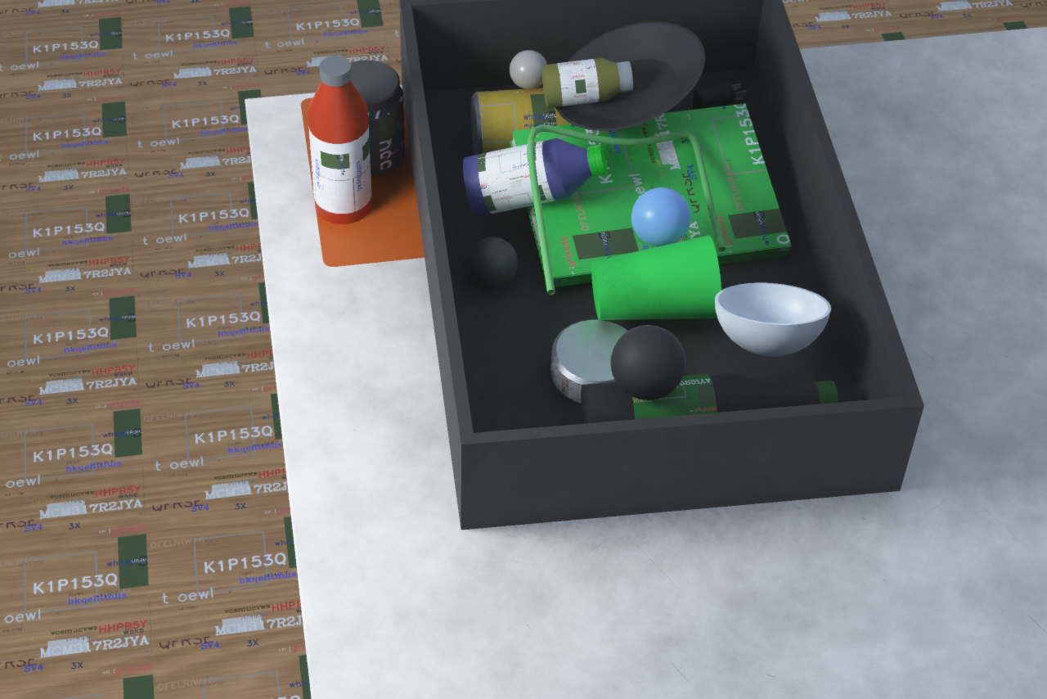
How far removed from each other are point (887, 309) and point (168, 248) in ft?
5.409

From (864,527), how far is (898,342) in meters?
0.168

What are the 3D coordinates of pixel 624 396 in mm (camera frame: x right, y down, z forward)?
(91, 42, 1718)

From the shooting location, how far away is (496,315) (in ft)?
6.108

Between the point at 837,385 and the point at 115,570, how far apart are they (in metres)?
1.251

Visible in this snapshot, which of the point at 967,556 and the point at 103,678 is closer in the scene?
the point at 967,556

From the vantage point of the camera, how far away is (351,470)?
68.26 inches

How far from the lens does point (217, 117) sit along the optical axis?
3308mm

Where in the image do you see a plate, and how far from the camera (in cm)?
(653, 70), 196.2 cm

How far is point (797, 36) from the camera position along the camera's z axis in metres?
3.498

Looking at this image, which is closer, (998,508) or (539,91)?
(998,508)

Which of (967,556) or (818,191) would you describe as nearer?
(967,556)

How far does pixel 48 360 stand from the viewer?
2927 millimetres

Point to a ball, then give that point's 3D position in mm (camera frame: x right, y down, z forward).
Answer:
(648,363), at (109, 12, 1669)

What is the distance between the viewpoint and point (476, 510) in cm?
167.4

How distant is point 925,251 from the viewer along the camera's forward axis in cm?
194.0

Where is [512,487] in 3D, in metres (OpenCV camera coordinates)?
(-0.010, 0.119, 1.656)

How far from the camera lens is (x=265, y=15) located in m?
3.496

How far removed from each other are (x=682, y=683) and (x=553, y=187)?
0.516m
